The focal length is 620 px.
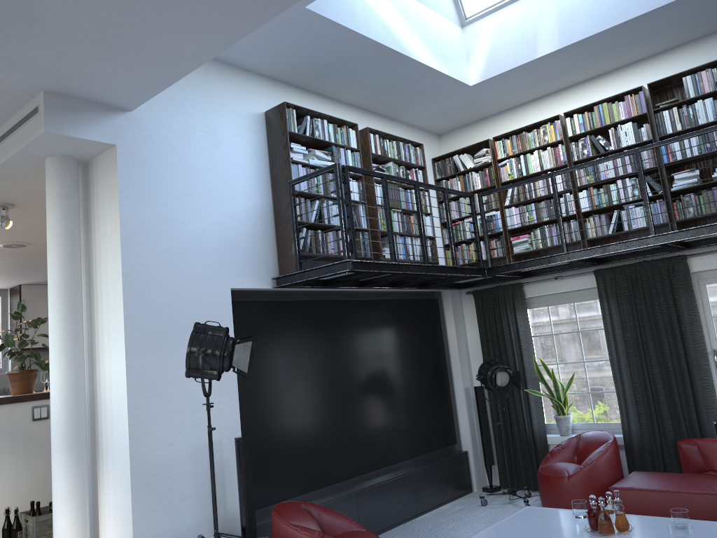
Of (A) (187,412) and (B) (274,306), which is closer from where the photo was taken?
(A) (187,412)

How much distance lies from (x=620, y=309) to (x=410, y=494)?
9.68ft

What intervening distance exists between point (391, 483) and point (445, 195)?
3012 millimetres

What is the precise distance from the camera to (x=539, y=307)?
742 cm

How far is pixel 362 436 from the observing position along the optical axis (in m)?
6.30

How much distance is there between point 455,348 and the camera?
771 cm

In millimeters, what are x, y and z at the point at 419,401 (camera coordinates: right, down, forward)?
(693, 1794, 7096)

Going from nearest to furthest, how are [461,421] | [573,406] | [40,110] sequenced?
1. [40,110]
2. [573,406]
3. [461,421]

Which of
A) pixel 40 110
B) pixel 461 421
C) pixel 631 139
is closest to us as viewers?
pixel 40 110

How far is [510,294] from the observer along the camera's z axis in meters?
7.42

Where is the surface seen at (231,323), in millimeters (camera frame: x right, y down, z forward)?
(-1069, 666, 5221)

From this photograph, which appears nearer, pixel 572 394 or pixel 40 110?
pixel 40 110

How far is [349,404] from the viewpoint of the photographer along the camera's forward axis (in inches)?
246

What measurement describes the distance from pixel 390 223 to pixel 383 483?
2.69m

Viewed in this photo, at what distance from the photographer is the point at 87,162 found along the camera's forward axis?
5055mm

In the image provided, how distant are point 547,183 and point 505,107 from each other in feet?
3.93

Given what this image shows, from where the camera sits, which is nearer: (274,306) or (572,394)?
(274,306)

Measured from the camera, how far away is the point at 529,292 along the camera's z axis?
290 inches

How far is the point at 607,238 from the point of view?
22.2ft

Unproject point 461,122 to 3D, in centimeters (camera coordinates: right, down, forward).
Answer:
(132, -156, 796)

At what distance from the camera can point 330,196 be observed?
19.8 feet

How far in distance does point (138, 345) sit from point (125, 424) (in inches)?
22.1

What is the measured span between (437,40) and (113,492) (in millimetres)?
5135
